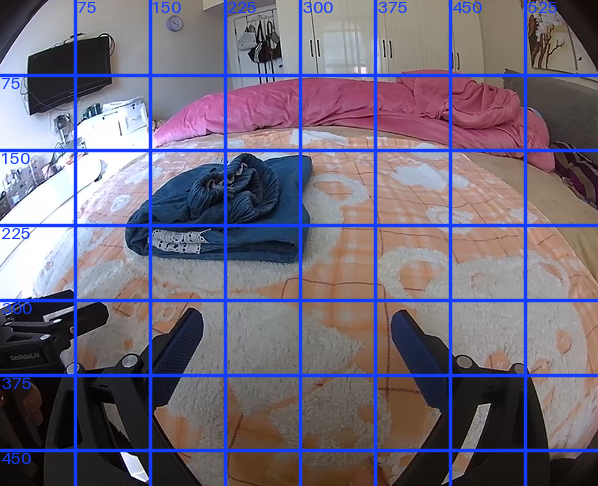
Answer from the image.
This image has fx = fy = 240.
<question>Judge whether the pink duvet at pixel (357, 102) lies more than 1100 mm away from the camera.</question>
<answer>No.</answer>
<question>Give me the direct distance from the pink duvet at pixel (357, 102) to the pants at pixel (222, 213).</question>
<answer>Just about 717 mm.</answer>
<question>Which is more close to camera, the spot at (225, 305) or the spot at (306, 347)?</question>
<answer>The nearer one is the spot at (306, 347).</answer>
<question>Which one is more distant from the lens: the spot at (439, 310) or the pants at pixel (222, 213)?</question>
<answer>That would be the pants at pixel (222, 213).</answer>
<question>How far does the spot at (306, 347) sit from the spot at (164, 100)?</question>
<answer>Best guess: 2592 mm.</answer>
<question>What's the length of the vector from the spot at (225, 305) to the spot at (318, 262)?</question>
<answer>Looks like 86 mm.</answer>
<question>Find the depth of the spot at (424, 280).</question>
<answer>I'd estimate 167 mm.</answer>
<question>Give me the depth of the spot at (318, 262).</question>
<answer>Roughly 201 mm.</answer>
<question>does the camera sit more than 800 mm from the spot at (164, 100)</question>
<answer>Yes.</answer>
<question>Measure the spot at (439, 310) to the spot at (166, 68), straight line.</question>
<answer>It comes to 2775 mm.</answer>
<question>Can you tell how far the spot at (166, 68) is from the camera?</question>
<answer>1612 mm or so.</answer>
